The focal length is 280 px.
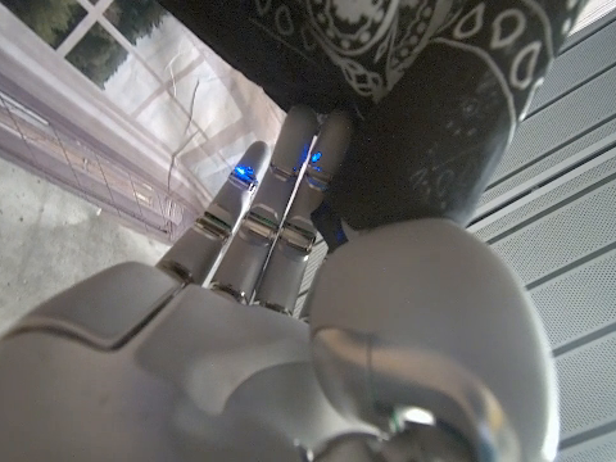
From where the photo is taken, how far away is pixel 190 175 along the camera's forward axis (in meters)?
0.628

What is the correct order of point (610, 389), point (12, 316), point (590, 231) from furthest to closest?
point (590, 231)
point (610, 389)
point (12, 316)

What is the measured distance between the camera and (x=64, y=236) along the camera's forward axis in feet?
1.988

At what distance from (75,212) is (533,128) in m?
1.819

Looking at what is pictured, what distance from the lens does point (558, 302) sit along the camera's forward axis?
3.590 ft

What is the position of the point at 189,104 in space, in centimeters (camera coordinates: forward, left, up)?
(51.4, 22.1, 21.5)

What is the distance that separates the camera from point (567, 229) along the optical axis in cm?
119.2

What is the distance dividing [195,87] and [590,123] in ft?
5.348

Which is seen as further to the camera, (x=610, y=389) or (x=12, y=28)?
(x=610, y=389)

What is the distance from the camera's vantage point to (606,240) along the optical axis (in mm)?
1132

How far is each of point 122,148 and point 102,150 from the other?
0.036 m

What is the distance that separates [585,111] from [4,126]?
1954 millimetres

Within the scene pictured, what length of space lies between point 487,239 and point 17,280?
1517 millimetres

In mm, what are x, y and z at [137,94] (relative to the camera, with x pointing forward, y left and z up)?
(482, 300, 222)

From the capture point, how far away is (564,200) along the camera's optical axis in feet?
4.072

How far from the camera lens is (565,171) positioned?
4.238 feet

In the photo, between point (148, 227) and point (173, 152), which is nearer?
point (173, 152)

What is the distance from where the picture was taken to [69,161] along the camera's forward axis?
0.497 metres

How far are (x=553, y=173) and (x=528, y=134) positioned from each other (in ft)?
0.738

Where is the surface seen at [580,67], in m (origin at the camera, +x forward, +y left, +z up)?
(1.472, -1.247, 0.695)

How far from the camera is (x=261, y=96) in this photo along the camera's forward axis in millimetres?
516

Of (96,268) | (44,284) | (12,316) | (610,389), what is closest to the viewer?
(12,316)

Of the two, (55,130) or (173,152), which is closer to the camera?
(55,130)
